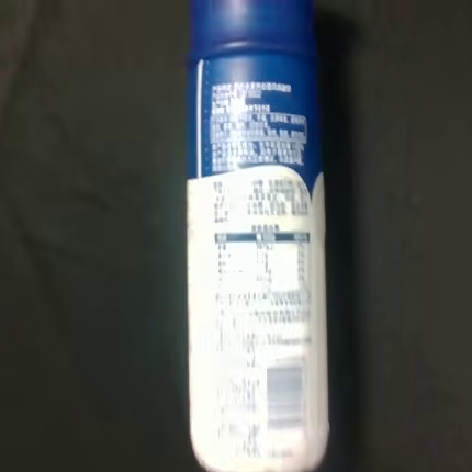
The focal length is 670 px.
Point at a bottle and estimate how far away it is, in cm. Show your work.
Pixel: (258, 285)
Endpoints: (187, 241), (324, 238)
Size in pixels = √((324 - 187)² + (241 - 238)²) = 137 px
Real size ≈ 4.8 cm
Distance from the camera = focal length · real size / size in pixels = 670 · 4.8 / 137 = 23.5 cm
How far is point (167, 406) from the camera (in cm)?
27.5
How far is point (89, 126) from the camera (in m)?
0.27
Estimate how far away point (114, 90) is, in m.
0.27
